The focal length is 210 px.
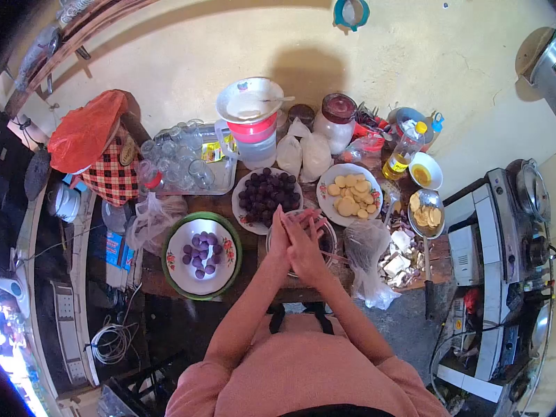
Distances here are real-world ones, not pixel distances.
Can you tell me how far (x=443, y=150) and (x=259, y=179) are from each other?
86.6 centimetres

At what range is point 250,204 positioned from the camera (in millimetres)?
647

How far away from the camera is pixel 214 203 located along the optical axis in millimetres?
677

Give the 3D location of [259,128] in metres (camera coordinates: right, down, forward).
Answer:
(-0.049, -0.204, 0.519)

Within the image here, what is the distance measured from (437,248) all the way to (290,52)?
2.572 feet

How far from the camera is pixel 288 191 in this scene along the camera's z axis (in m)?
0.625

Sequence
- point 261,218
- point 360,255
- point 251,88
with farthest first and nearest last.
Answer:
point 261,218 → point 360,255 → point 251,88

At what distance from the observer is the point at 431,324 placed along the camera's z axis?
1163 millimetres

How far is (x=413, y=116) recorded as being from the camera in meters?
0.583

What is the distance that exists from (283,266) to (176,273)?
34.2cm

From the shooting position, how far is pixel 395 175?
649 millimetres

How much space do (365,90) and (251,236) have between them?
575mm

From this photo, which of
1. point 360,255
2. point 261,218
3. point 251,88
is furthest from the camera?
point 261,218

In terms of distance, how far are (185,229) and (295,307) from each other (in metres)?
0.880

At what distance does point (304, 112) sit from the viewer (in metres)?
0.637

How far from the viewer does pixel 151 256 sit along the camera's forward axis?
1168 millimetres

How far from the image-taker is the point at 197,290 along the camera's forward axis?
0.525 metres

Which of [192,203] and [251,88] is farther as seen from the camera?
[192,203]

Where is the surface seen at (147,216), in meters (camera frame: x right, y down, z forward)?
(-0.387, 0.023, 0.548)

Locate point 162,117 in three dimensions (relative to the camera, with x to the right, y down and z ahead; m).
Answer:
(-0.460, -0.356, 0.699)

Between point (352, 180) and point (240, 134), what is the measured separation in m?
0.361

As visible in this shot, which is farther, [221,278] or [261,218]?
[261,218]

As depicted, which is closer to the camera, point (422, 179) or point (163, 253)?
point (163, 253)
